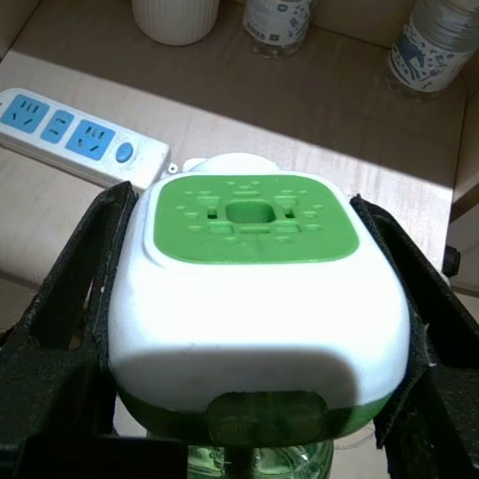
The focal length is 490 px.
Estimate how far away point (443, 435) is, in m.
0.067
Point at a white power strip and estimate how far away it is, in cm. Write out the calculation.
Location: (43, 128)
Endpoints: (68, 171), (90, 114)
Size in pixels = √((90 - 68)² + (171 - 114)²) = 61 px
Real size ≈ 5.6 cm
Depth = focal length × real size / size in pixels = 490 × 5.6 / 61 = 45.0 cm
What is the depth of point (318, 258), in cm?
8.0
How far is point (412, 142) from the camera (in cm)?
49.2
